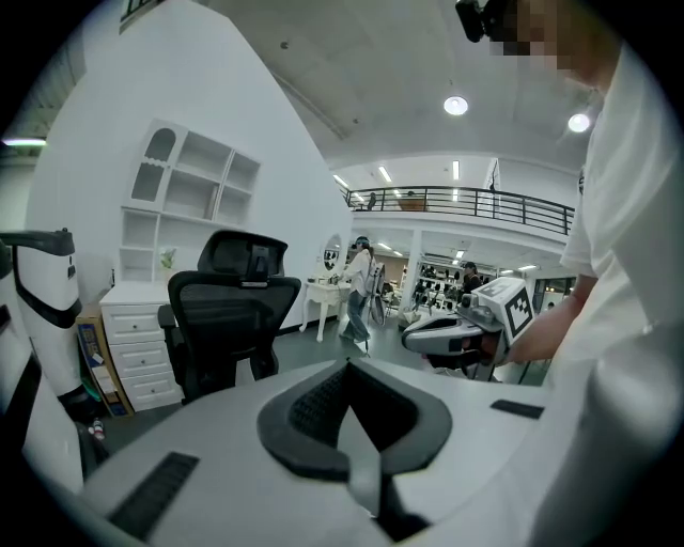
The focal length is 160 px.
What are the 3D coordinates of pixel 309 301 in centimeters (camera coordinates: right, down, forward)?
(-48.0, 39.6, 216.5)

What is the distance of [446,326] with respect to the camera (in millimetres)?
213

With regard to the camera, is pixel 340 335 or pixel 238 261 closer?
pixel 238 261

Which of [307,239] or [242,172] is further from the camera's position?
[307,239]

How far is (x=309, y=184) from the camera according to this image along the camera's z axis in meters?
1.833

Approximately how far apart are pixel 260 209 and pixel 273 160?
528 mm

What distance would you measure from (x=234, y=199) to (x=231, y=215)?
0.143m

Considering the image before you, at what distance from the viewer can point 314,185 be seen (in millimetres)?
1925

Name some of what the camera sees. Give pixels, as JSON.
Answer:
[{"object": "chair", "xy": [230, 321]}]

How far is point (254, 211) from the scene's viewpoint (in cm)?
129.7

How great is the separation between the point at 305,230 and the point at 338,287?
2.864ft

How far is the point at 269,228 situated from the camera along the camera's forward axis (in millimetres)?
1475

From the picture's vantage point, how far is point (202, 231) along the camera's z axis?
1015mm

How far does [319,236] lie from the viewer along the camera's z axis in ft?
7.183

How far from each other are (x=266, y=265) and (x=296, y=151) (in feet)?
5.664

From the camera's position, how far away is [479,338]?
6.59 inches

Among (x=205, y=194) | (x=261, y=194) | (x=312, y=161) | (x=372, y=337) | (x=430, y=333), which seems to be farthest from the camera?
(x=372, y=337)

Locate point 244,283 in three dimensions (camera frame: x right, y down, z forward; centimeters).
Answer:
(-32.4, 3.4, 47.2)
